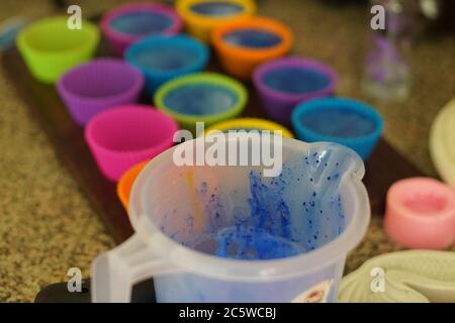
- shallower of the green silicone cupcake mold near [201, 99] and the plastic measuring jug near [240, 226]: the plastic measuring jug
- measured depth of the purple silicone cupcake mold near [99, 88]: 82.3 centimetres
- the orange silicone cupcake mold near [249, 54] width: 6.4 centimetres
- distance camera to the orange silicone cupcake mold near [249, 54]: 83.2 centimetres
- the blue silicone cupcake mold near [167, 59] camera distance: 85.6 centimetres
